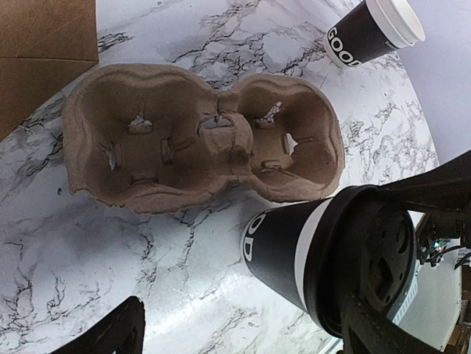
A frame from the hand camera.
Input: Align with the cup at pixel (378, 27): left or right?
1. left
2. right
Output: 2
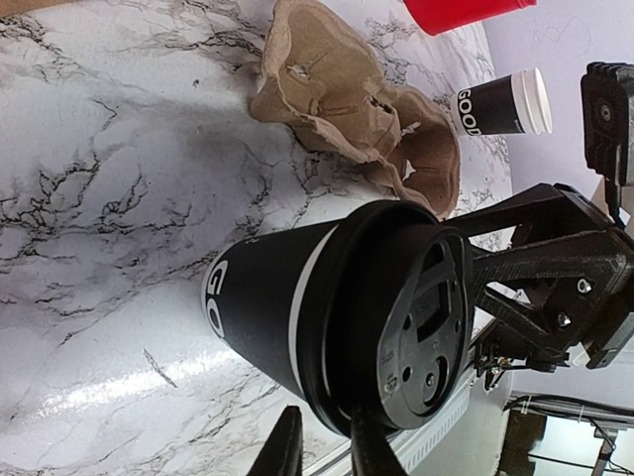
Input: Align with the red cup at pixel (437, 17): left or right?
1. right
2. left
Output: 1
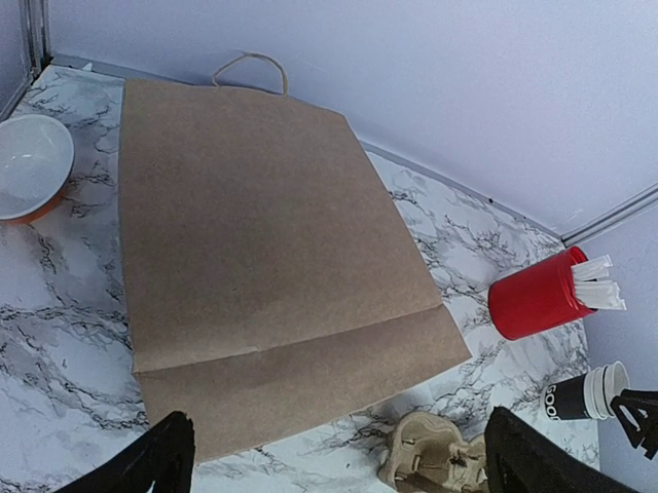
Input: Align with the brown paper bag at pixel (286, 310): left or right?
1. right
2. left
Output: 2
